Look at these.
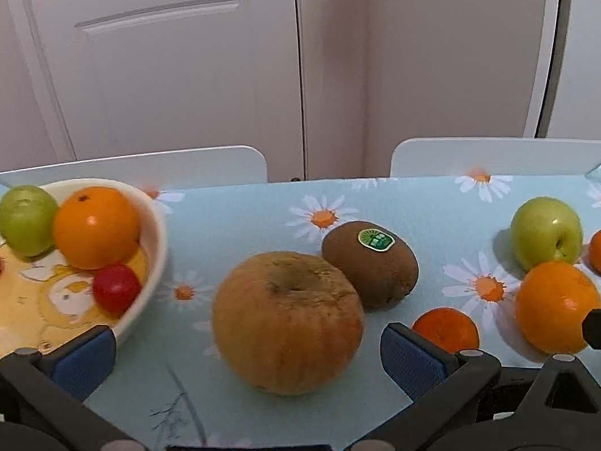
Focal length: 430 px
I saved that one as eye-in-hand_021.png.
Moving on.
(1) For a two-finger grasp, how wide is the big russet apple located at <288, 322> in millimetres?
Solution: 70 mm.
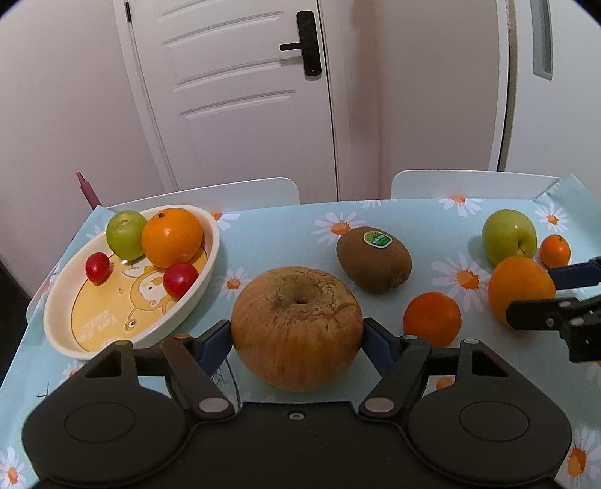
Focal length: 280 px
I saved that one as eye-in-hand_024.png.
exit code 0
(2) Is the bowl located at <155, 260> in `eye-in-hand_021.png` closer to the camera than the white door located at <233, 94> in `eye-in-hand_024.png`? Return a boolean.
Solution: True
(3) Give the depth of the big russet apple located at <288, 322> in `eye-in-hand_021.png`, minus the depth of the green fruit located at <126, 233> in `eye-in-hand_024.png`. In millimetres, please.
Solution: -74 mm.
